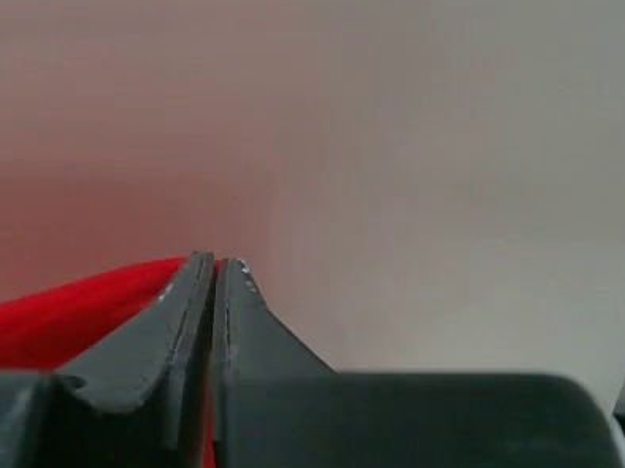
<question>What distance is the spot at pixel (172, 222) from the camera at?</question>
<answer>~22.3 inches.</answer>
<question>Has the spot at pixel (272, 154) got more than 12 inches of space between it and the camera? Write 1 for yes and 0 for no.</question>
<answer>1</answer>
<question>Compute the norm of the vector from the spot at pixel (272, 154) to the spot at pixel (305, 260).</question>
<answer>~4.6 inches.</answer>
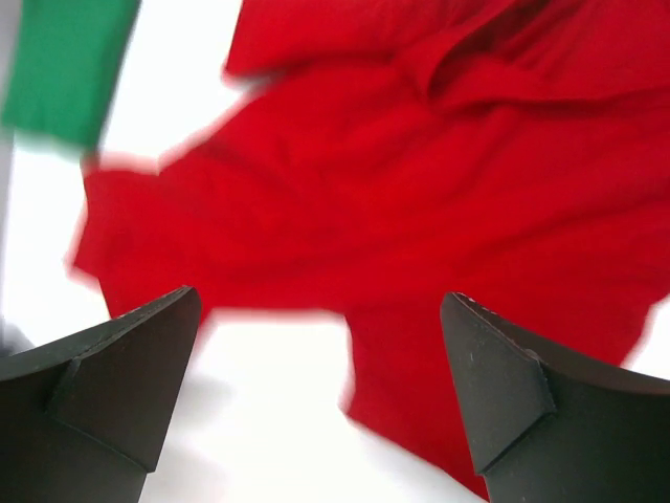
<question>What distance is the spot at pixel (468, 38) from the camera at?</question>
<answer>~10.5 inches.</answer>
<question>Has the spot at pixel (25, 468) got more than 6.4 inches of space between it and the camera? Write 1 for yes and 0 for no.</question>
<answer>0</answer>
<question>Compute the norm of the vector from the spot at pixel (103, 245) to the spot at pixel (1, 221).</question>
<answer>~10.4 inches.</answer>
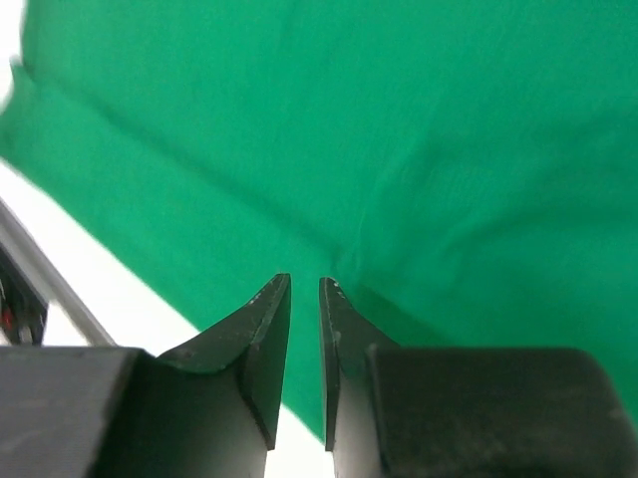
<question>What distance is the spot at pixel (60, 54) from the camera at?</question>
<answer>~13.3 inches.</answer>
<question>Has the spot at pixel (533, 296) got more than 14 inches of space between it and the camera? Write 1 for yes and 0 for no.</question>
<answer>0</answer>
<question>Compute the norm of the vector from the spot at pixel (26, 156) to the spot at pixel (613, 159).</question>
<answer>~19.2 inches.</answer>
